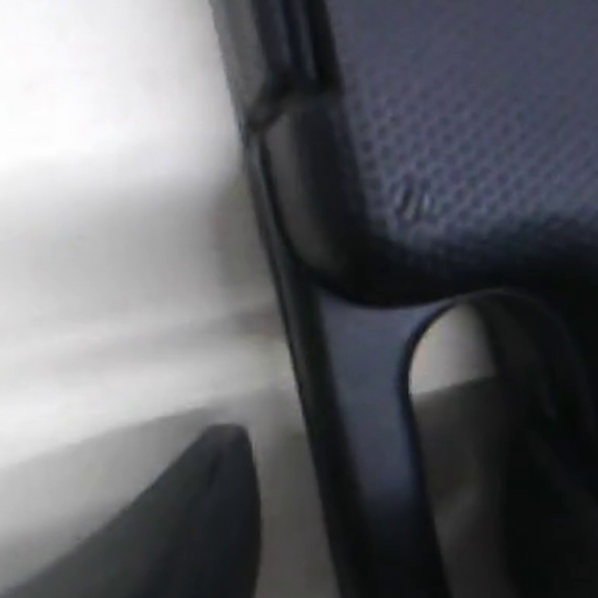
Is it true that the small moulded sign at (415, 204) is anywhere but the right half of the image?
No.
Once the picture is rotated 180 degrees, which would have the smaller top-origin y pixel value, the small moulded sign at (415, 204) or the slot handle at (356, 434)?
The slot handle.
